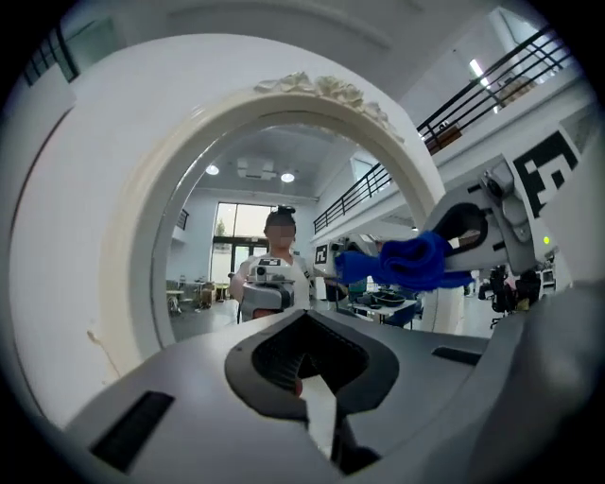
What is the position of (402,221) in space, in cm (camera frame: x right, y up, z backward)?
(278.7, 53.7, -354.4)

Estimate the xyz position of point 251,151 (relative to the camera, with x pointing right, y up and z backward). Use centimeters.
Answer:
(-179.5, 310.7, -434.4)

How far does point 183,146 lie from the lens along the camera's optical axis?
10.7cm

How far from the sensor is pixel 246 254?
607.2cm

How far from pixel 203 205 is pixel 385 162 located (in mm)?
7171

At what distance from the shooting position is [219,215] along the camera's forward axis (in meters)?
5.954

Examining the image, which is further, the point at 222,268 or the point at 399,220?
the point at 222,268

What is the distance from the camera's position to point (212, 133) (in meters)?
0.132

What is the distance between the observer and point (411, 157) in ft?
0.734

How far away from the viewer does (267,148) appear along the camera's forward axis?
169.83 inches

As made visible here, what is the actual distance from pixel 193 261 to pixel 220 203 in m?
2.880

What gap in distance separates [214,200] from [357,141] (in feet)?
23.621

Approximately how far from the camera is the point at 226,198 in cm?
609.3

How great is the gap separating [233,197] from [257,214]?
1413 mm

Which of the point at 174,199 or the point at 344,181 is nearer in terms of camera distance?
the point at 174,199

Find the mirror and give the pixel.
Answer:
(213,285)

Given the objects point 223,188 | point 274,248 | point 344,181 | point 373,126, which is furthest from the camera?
point 223,188

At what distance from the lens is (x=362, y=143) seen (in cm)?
26.0
